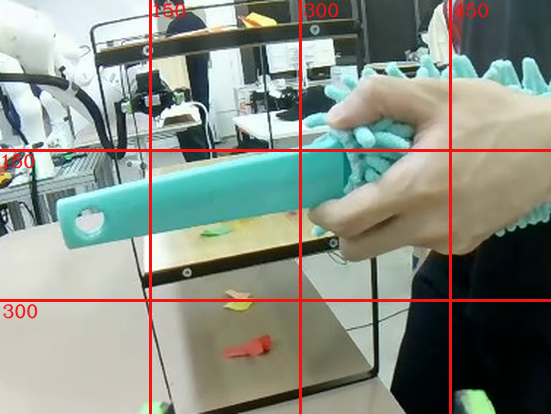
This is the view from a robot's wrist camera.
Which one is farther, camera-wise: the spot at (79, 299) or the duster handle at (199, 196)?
the spot at (79, 299)
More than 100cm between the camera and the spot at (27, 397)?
no
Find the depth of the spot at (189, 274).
roughly 43.0cm
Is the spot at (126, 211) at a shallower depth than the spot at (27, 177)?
yes
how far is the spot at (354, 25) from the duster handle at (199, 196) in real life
roughly 22.2cm
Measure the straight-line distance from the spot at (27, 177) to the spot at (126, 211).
roughly 233.5cm
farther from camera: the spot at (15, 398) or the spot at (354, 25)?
the spot at (15, 398)
